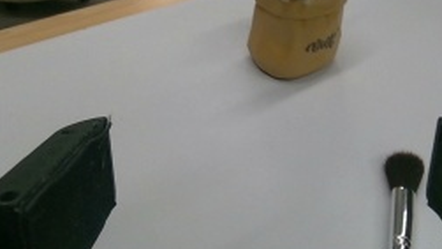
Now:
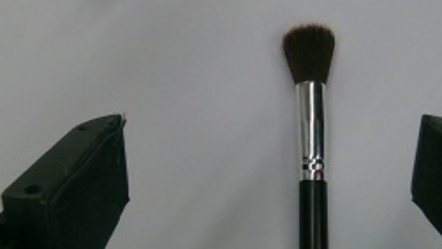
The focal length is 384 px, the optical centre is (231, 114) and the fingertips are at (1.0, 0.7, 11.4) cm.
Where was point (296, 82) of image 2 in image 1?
[393, 187]
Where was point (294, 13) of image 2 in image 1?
[394, 147]
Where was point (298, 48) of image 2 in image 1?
[398, 165]
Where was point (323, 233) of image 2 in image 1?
out of view
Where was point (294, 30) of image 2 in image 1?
[396, 153]
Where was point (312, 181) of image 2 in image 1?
out of view
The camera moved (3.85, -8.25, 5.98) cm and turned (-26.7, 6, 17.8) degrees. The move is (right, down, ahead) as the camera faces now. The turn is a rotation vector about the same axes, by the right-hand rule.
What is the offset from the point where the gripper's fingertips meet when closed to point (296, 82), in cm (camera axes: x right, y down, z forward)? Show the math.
In image 1: (393, 187)
Lens distortion: small
Without the rotation = (393, 187) rotated by (26.7, -6, -17.8) degrees = (340, -41)
Parallax in y = -41 − 82 = -123 px
Pixels from centre = -41 − 114 = -155 px
Depth = (focal length × move down − pixels from centre × move ahead) ÷ parallax = (384 × (-8.25) − (-155) × 5.98) ÷ (-123) = (-3168 − (-926.9)) ÷ (-123) = -2241.1 ÷ (-123) = 18.2 cm
Right of the camera = (x − centre x) × depth ÷ focal length = (296 − 231) × 18.2 ÷ 384 = 3.1 cm
Down from the camera = (y − centre y) × depth ÷ focal length = (82 − 114) × 18.2 ÷ 384 = -1.5 cm
Offset = (right, down, depth) − fingertips = (3.1, -1.5, 18.2) − (1.0, 0.7, 11.4) = (2.1, -2.2, 6.8) cm
Between the fingers? no
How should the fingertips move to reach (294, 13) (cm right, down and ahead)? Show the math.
In image 1: (394, 147)
Lens distortion: small
Without the rotation = (394, 147) rotated by (26.7, -6, -17.8) degrees = (335, -85)
Parallax in y = -85 − 13 = -98 px
Pixels from centre = -85 − 114 = -199 px
Depth = (focal length × move down − pixels from centre × move ahead) ÷ parallax = (384 × (-8.25) − (-199) × 5.98) ÷ (-98) = (-3168 − (-1190.02)) ÷ (-98) = -1977.98 ÷ (-98) = 20.2 cm
Right of the camera = (x − centre x) × depth ÷ focal length = (294 − 231) × 20.2 ÷ 384 = 3.3 cm
Down from the camera = (y − centre y) × depth ÷ focal length = (13 − 114) × 20.2 ÷ 384 = -5.3 cm
Offset = (right, down, depth) − fingertips = (3.3, -5.3, 20.2) − (1.0, 0.7, 11.4) = (2.3, -6.0, 8.8) cm
Between the fingers? no
